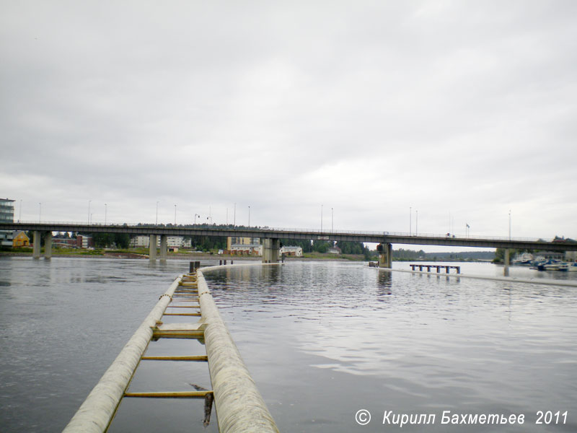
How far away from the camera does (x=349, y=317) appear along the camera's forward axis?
73.4ft

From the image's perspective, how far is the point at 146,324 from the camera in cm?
1536

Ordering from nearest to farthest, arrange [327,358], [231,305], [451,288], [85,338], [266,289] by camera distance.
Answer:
[327,358]
[85,338]
[231,305]
[266,289]
[451,288]

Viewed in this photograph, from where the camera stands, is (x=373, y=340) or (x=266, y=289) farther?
(x=266, y=289)

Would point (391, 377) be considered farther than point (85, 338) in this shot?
No

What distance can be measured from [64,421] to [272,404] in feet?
13.5

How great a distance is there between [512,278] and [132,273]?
57.2m

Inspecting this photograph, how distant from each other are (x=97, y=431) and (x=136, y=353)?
5.28 metres

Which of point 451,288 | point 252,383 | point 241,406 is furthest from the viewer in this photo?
point 451,288

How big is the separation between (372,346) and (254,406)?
31.0 feet

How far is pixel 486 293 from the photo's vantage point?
131ft

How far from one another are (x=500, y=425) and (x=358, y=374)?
4.00 metres

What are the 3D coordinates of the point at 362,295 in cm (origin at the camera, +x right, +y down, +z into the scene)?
(630, 673, 3622)

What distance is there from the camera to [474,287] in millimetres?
48281

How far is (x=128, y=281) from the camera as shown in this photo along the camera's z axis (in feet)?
149

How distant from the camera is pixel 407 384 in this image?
10.6 m

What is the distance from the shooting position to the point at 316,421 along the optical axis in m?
8.15

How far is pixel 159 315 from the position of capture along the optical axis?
18.0 m

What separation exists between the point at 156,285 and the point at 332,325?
26.8 metres

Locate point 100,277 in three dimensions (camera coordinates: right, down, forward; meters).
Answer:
(-22.61, 7.33, 51.12)

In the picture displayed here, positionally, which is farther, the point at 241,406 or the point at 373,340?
the point at 373,340

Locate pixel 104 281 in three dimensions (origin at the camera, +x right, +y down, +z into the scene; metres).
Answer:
(-19.59, 6.89, 45.34)

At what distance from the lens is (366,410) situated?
887 centimetres
